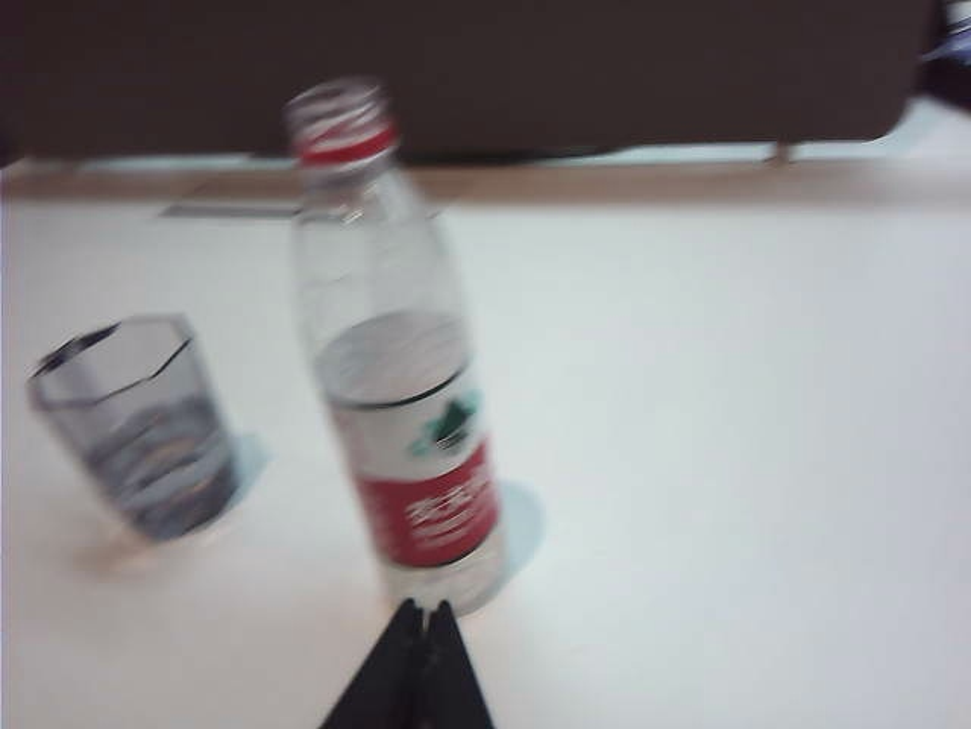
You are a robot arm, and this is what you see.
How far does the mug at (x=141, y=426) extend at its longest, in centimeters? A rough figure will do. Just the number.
12
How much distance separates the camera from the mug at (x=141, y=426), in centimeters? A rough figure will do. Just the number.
35
